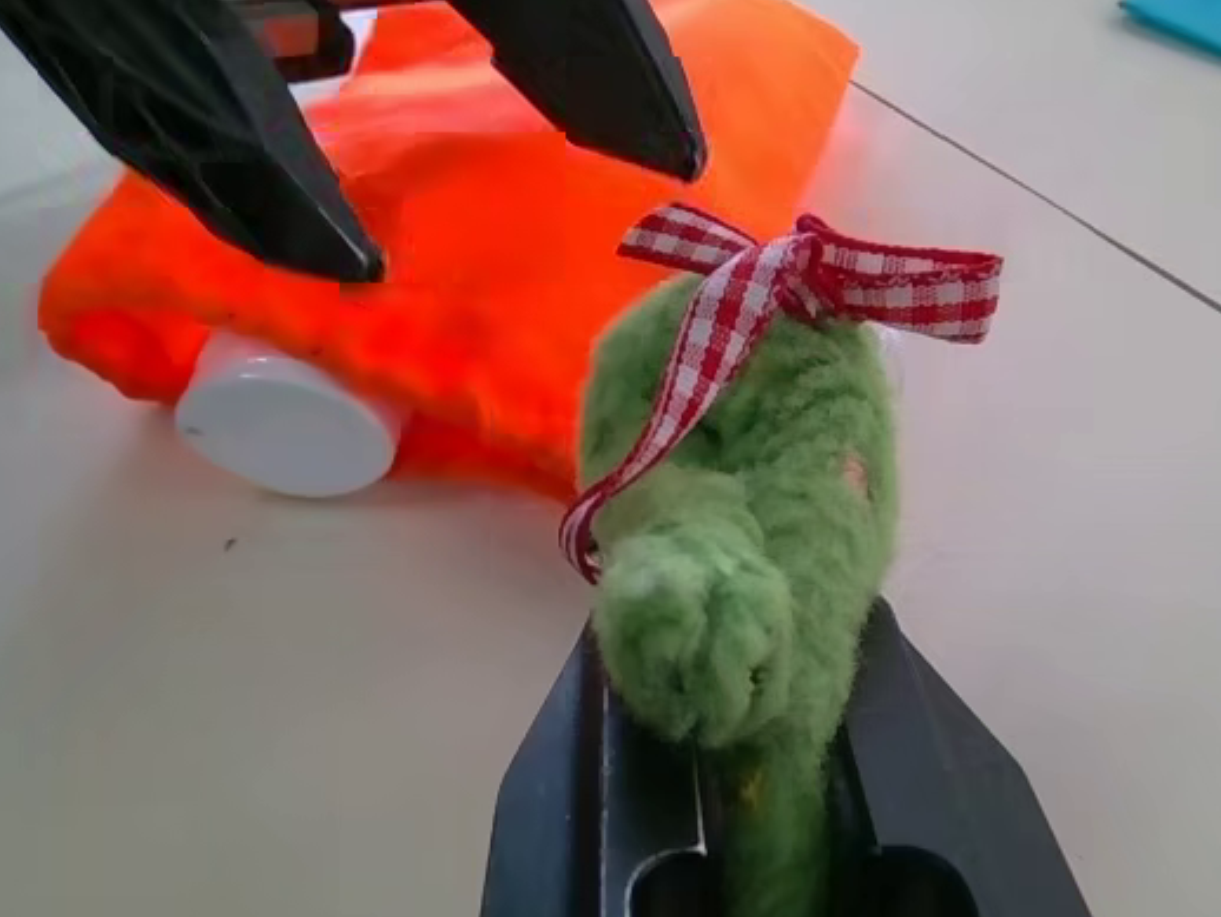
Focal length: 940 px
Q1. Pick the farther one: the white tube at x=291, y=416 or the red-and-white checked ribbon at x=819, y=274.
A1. The white tube.

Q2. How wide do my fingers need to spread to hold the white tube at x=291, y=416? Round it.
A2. About 4 cm.

